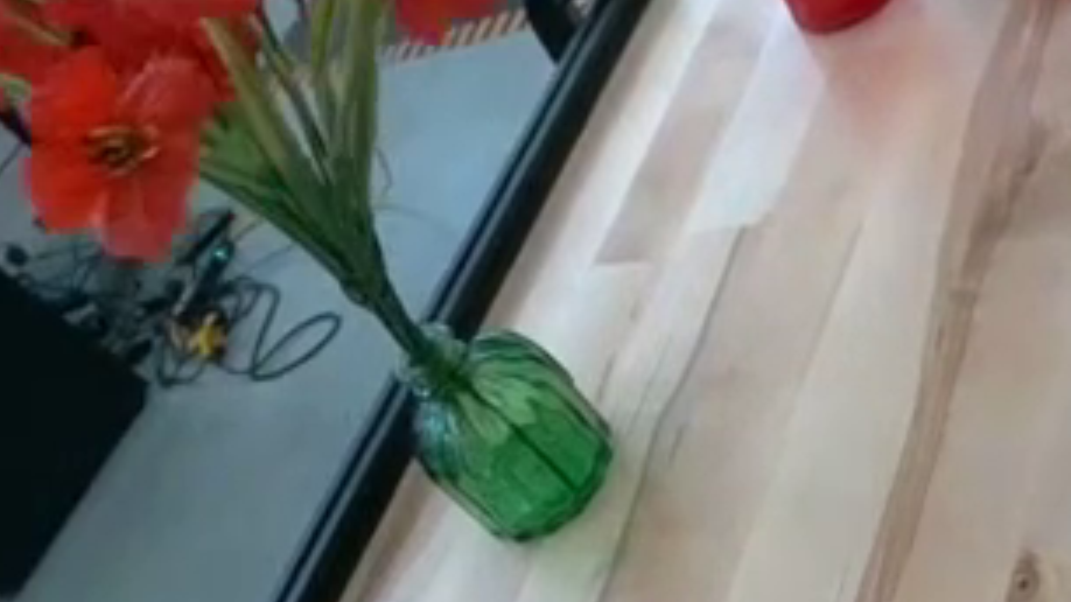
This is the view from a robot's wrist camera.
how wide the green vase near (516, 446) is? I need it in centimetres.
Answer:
Best guess: 8.4 cm.
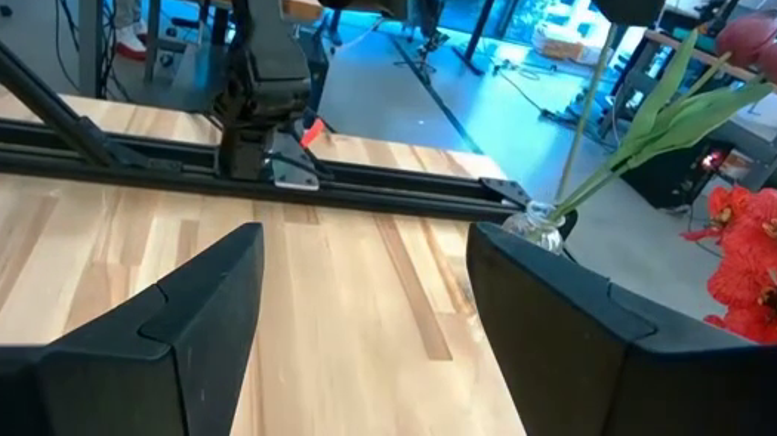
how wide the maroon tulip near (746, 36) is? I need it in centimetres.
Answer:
Best guess: 4.4 cm.
